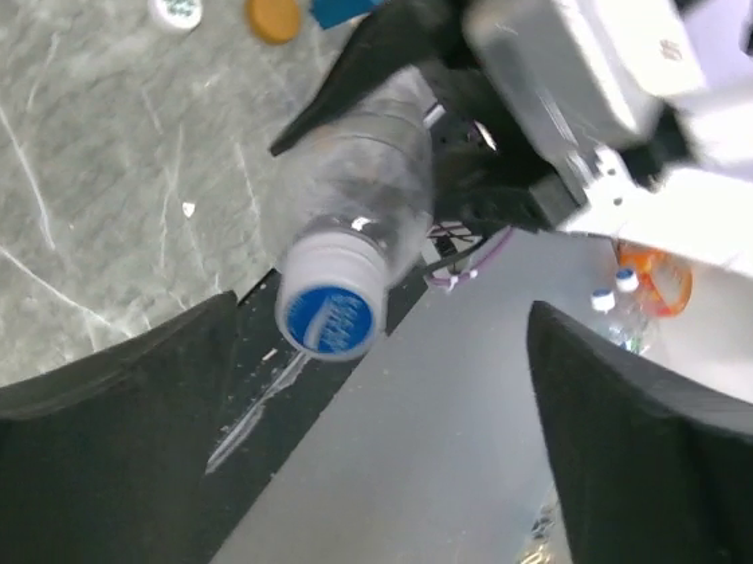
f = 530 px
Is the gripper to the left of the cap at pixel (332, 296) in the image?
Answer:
nope
